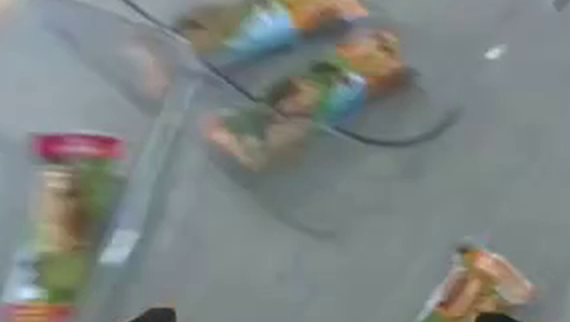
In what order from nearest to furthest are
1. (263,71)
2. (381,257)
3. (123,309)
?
(123,309) → (381,257) → (263,71)

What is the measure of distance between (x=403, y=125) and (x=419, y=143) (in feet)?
0.045

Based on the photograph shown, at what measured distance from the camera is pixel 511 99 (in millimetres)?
389

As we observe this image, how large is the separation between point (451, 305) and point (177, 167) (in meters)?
0.153

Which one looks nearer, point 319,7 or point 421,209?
point 421,209

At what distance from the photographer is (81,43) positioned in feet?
1.211

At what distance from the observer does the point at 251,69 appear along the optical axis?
1.222 ft

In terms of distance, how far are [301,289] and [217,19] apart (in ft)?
0.504

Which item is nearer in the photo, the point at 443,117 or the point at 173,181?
the point at 173,181

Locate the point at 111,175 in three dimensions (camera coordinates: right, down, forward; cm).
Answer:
(-8.5, 0.7, 31.7)

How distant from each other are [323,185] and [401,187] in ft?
0.139

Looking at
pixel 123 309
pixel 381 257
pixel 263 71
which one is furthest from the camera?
pixel 263 71

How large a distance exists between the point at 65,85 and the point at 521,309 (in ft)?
0.872

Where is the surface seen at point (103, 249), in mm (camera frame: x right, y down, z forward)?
(-87, 42, 307)

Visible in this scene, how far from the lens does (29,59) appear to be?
0.359 meters

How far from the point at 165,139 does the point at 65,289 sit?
0.099 m

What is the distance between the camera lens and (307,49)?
0.381m

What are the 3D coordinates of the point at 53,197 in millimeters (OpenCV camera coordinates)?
(-108, 17, 298)

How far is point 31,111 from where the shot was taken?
343 millimetres

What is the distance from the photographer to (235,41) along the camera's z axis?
0.356m

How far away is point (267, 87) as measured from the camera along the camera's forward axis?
1.200ft

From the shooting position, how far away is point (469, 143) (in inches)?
14.51
